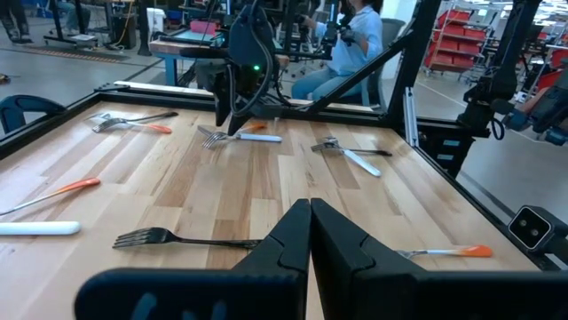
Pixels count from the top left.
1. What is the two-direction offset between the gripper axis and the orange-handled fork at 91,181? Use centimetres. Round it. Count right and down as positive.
-28, 10
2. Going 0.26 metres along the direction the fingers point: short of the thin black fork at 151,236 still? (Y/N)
N
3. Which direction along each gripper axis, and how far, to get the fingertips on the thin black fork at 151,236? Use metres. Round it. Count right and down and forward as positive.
-0.16, 0.13, 0.17
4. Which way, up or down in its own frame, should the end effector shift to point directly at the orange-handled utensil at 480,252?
down
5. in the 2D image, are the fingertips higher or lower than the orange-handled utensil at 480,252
higher
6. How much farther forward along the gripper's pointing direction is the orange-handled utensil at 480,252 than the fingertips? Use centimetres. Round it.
21
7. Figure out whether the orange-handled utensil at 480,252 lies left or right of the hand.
right
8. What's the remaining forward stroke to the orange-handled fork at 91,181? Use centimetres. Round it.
26
